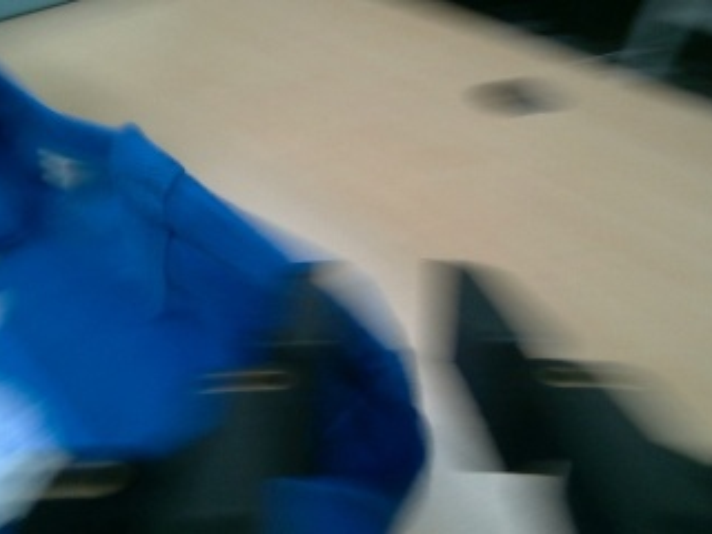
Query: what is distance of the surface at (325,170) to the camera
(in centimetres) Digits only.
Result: 26.8
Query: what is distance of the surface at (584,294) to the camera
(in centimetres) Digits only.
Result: 22.4
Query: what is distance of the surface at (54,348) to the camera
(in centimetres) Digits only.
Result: 18.3
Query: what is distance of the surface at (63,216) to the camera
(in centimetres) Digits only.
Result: 22.2
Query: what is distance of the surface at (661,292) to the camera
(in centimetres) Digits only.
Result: 22.7
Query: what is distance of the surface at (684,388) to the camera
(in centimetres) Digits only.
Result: 19.6
